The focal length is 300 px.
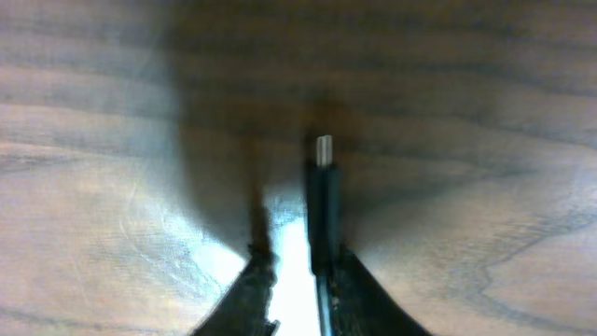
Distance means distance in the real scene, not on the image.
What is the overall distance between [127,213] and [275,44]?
0.06m

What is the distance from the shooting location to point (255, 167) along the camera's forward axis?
0.08 m

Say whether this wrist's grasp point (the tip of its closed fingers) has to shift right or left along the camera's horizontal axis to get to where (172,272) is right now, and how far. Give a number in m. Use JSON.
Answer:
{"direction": "left", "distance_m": 0.040}

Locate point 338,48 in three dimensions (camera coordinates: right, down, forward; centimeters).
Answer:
(0.9, -2.5, 6.5)

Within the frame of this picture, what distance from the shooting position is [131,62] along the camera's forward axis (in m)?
0.07

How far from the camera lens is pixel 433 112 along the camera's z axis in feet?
0.23

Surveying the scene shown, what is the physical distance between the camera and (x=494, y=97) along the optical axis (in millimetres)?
70

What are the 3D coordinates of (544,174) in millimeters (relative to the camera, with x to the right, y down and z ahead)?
(66, 2, 80)

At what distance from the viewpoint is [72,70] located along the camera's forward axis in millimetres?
66

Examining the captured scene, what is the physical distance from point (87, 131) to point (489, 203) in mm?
108

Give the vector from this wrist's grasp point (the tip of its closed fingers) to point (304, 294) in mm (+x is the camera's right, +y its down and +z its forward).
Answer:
(3, 8, 6)

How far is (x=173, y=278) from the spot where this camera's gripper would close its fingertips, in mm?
40

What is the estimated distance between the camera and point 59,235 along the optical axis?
0.09 metres

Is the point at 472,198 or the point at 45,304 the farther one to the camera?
the point at 45,304

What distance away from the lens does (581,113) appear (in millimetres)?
72

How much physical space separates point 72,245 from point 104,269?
0.01 meters

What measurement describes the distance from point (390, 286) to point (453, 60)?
7.2 centimetres

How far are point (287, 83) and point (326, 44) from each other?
12 mm

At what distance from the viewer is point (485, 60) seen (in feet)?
0.22

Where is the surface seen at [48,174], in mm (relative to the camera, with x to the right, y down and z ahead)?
(-66, 2, 79)

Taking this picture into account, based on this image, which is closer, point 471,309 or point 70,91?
point 70,91

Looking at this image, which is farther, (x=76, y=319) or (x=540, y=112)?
(x=76, y=319)

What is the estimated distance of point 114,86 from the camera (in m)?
0.07

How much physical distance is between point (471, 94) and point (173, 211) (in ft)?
0.27

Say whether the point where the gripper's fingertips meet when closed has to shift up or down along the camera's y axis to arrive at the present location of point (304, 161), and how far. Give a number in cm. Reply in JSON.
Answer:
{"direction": "up", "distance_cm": 3.6}
